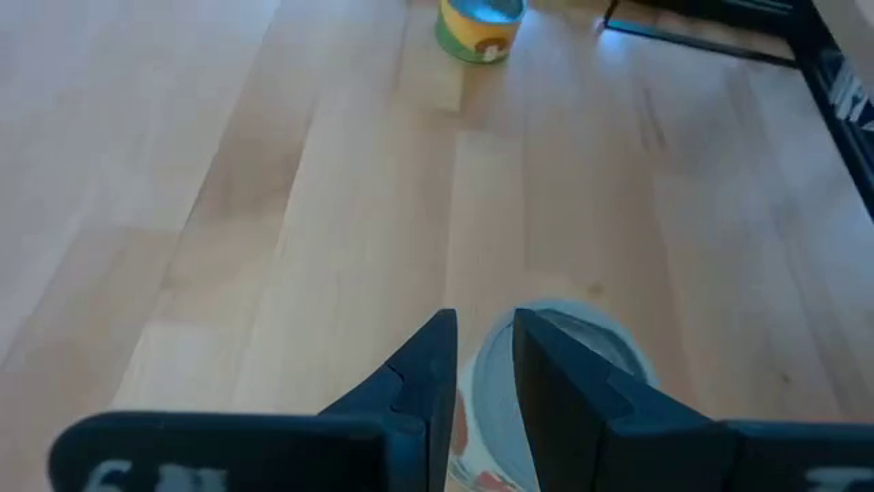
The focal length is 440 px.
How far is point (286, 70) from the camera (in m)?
0.300
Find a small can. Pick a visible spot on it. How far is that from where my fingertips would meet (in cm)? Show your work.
Where the fingertips would meet: pixel (482, 328), depth ≈ 11.0 cm
Small can: pixel (478, 22), depth ≈ 31.2 cm
Ahead = object depth - fingertip depth = 31.2 - 11.0 = 20.2 cm
Right of the fingertips ≈ 1.7 cm
Down from the fingertips ≈ -18.0 cm
Total distance = sqrt(ahead^2 + right^2 + down^2) = sqrt(20.2^2 + 1.7^2 + (-18.0)^2) = 27.1 cm
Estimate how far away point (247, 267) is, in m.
0.229
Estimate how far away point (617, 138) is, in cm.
32.8
